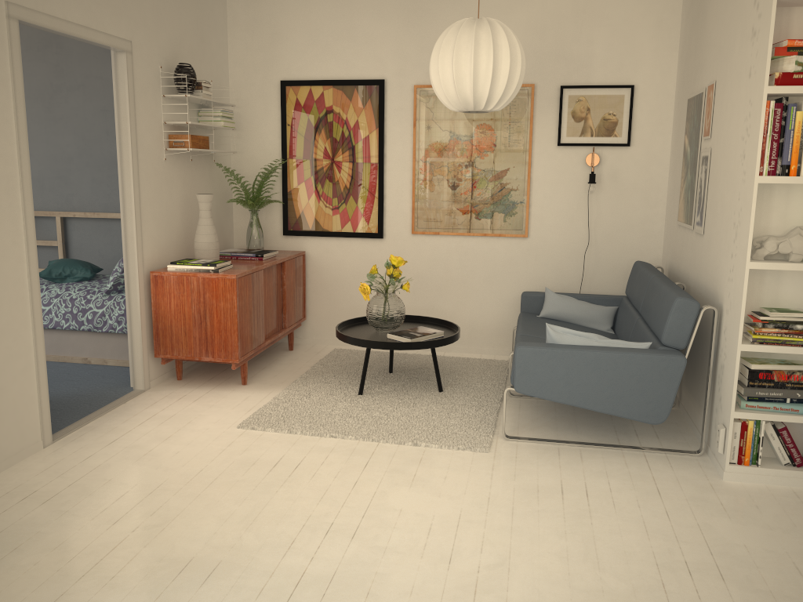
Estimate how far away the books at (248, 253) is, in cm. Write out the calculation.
Edges: (219, 254), (276, 254)
True size ≈ 39.9 cm
Size in pixels = 276 − 219 = 57 px
Focal length ≈ 700 px
Distance = focal length × true size / size in pixels = 700 × 39.9 / 57 = 490.0 cm
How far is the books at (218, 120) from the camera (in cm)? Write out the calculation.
Edges: (197, 119), (233, 119)
True size ≈ 24.7 cm
Size in pixels = 233 − 197 = 36 px
Distance = focal length × true size / size in pixels = 700 × 24.7 / 36 = 480.3 cm
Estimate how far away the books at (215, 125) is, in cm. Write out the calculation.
Edges: (199, 122), (235, 125)
True size ≈ 24.5 cm
Size in pixels = √((235 − 199)² + (125 − 122)²) = 36 px
Distance = focal length × true size / size in pixels = 700 × 24.5 / 36 = 476.4 cm
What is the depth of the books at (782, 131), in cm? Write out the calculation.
Edges: (782, 97), (781, 175)
True size ≈ 32.8 cm
Size in pixels = √((782 − 781)² + (175 − 97)²) = 78 px
Distance = focal length × true size / size in pixels = 700 × 32.8 / 78 = 294.4 cm
